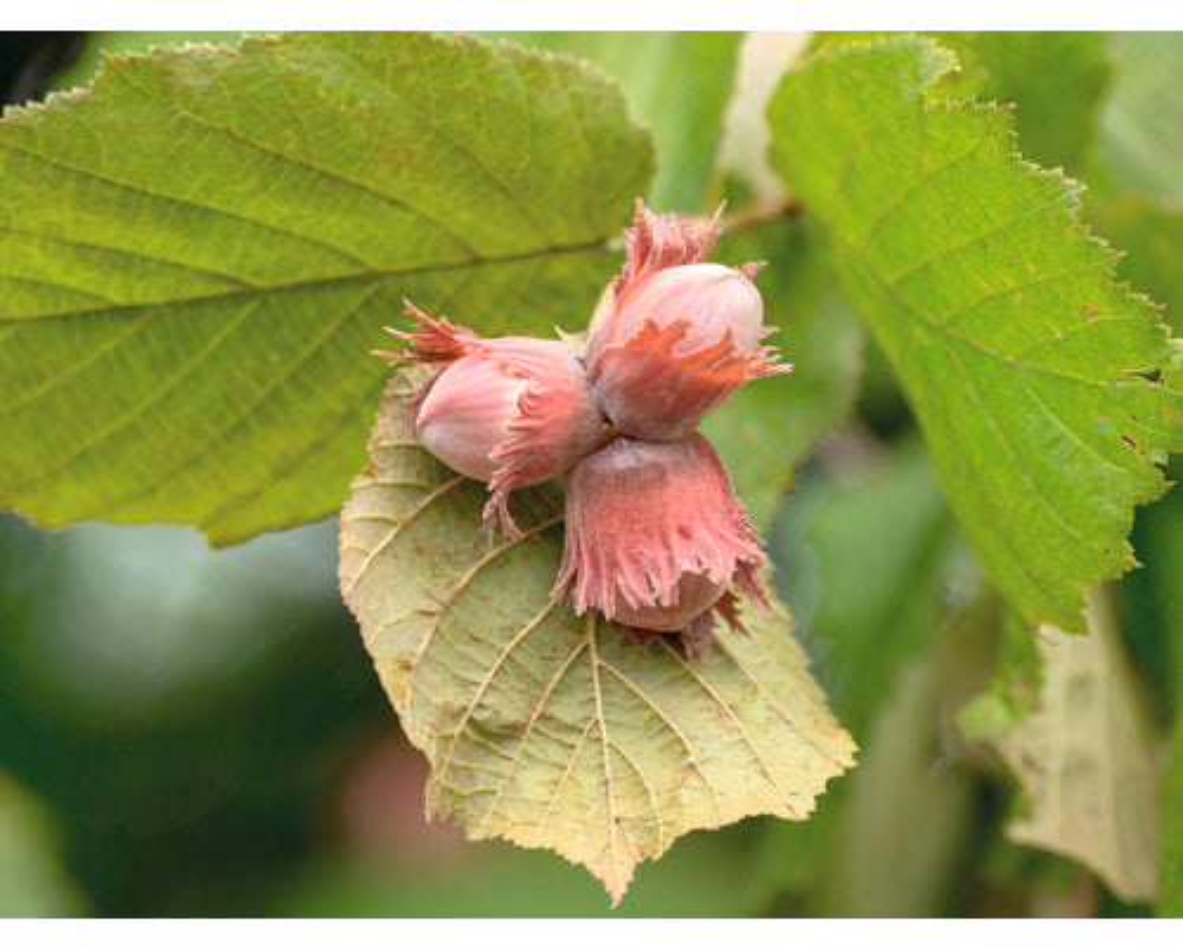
Q1. Estimate the pink hazelnut husk at pixel (500, 408)'s real width, not how big it looks in the image. Roughly is fine.
A1. ~0.02m

Q2. Does the cluster of nuts at pixel (616, 429) fit in 0.03m of space side to side?
A2. no

Q3. Longest side of the pink hazelnut husk at pixel (500, 408) — how long? Roughly is fine.
A3. ~0.03m

